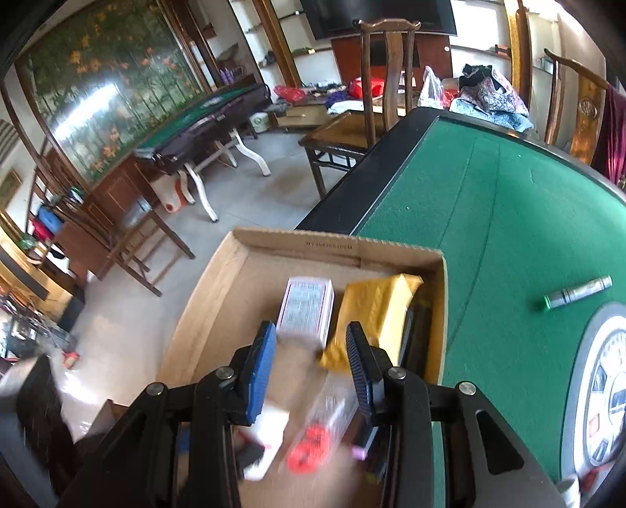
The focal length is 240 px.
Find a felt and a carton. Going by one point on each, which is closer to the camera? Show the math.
Felt: at (489, 215), depth ≈ 22.2 cm
Carton: at (307, 309), depth ≈ 16.7 cm
Depths: 16.7 < 22.2
Answer: carton
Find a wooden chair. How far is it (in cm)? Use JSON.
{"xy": [391, 84], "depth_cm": 67.8}
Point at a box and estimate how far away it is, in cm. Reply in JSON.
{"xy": [219, 289], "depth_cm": 22.5}
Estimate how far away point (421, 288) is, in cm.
18.2
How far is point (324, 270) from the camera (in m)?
0.224
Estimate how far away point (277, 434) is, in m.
0.132
